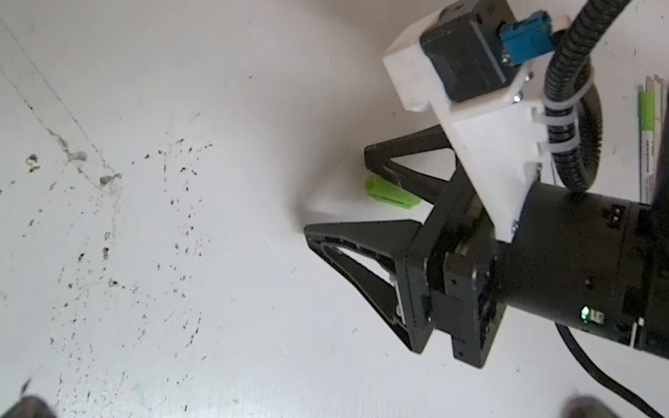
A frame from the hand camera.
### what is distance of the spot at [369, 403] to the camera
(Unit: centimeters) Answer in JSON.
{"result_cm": 33.7}

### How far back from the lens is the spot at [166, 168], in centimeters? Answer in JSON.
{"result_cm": 25.4}

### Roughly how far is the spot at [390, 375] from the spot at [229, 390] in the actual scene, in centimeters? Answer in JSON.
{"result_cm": 11.4}

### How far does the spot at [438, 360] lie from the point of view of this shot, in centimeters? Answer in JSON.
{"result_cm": 37.4}

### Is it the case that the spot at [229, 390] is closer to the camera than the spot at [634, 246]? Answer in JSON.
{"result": false}

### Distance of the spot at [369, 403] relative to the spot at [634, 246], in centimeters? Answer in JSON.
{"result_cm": 18.6}

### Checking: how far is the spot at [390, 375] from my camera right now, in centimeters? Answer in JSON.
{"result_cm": 34.8}

